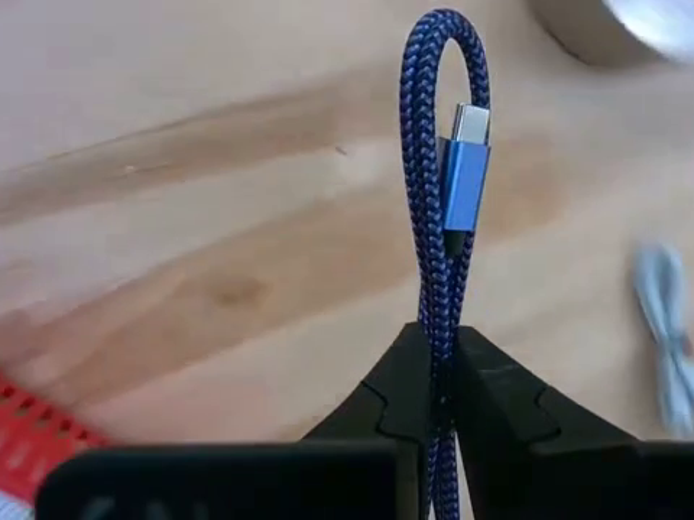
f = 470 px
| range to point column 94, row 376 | 20cm |
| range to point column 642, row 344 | 27cm |
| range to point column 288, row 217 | 20cm |
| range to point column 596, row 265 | 25cm |
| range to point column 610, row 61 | 20cm |
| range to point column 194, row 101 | 19cm |
